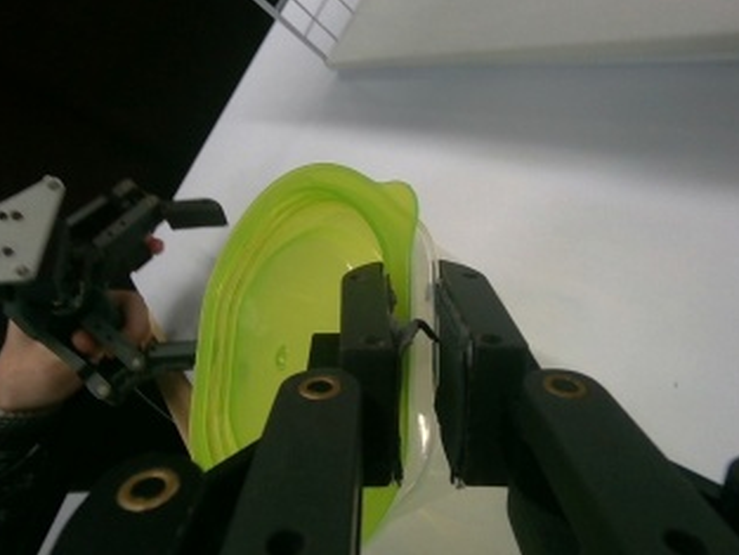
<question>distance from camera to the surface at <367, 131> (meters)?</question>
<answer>Approximately 0.324 meters.</answer>
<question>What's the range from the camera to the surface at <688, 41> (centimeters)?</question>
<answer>Approximately 17.4 centimeters.</answer>
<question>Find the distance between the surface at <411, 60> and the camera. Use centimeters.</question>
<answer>Approximately 29.4 centimeters.</answer>
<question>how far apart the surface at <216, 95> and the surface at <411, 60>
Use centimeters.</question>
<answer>Approximately 102.6 centimeters.</answer>
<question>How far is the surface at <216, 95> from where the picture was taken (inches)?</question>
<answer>Approximately 47.1 inches.</answer>
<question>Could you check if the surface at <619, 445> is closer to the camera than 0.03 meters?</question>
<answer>No.</answer>
